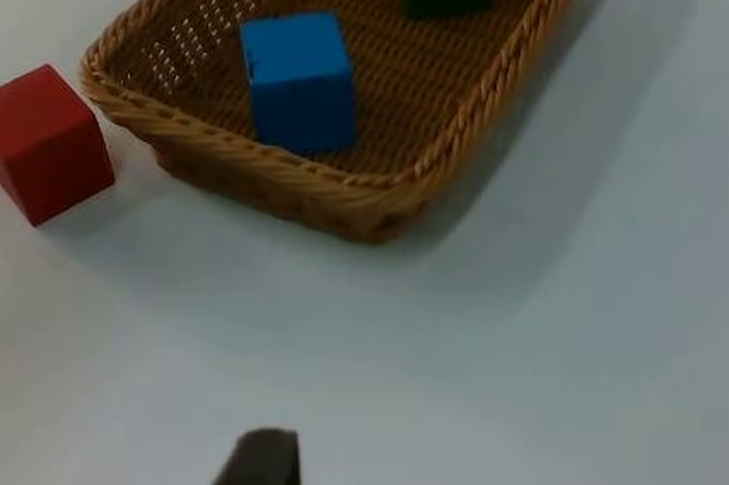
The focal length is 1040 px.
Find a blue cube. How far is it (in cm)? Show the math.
Position in the image: (297, 57)
Edges: (250, 91), (350, 77)
Span in pixels = sqrt((350 - 250)^2 + (91 - 77)^2) = 101 px
Physical span ≈ 4.8 cm
Depth = focal length * physical span / span in pixels = 1040 * 4.8 / 101 = 49.4 cm
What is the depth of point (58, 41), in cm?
61.7
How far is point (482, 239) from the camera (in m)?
0.50
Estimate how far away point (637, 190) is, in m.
0.52
